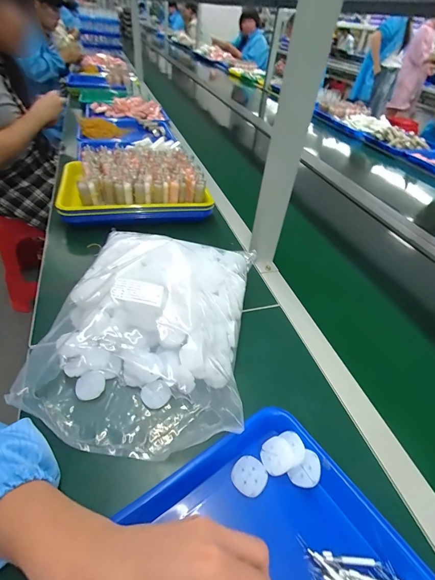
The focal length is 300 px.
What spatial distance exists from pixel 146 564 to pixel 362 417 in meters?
0.381

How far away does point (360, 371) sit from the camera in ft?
2.560

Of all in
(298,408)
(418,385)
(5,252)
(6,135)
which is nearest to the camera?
(298,408)

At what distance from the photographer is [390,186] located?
150.5cm

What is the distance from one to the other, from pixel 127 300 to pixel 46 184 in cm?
116.3

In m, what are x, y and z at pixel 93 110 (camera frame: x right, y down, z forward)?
(-0.732, -1.060, 1.785)

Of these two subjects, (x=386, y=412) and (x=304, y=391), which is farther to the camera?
(x=386, y=412)

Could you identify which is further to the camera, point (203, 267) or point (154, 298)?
point (203, 267)

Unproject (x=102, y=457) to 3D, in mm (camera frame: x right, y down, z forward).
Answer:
(-128, 186, 337)

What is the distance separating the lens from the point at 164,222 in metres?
0.700

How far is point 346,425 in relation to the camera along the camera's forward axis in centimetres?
42.0

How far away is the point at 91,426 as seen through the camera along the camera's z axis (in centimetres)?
36.2

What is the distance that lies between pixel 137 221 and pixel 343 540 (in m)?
0.627

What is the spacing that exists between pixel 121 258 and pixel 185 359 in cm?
19.0

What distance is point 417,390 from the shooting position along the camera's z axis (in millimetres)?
722

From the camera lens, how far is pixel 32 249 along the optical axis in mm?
1448

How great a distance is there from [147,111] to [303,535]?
1809 millimetres

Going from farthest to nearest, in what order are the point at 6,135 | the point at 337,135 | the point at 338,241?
the point at 337,135 > the point at 6,135 > the point at 338,241

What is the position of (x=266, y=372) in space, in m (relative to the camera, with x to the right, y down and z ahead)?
(0.077, 0.128, 0.471)

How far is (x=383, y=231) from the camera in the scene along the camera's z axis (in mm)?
834

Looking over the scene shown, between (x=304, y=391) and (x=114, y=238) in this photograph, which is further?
(x=114, y=238)

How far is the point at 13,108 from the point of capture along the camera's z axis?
49.18 inches

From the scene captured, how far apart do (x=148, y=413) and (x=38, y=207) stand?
3.792 ft
